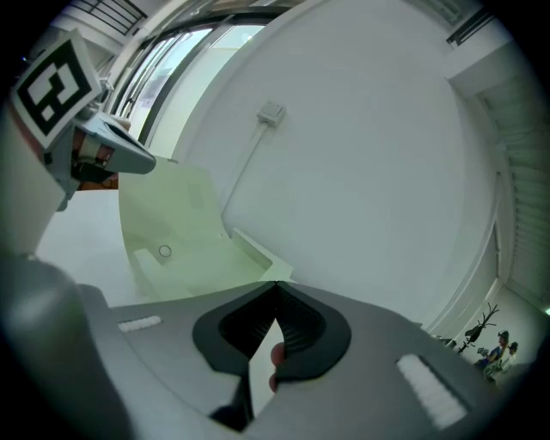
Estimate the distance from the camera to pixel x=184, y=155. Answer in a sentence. The depth is 493 mm.
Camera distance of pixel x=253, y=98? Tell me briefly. 425 mm.
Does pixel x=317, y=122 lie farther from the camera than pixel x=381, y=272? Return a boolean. False
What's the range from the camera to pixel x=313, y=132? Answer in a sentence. That's 429 mm.
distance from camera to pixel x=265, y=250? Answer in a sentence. That's 408 mm.
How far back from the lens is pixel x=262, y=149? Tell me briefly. Around 466 mm.
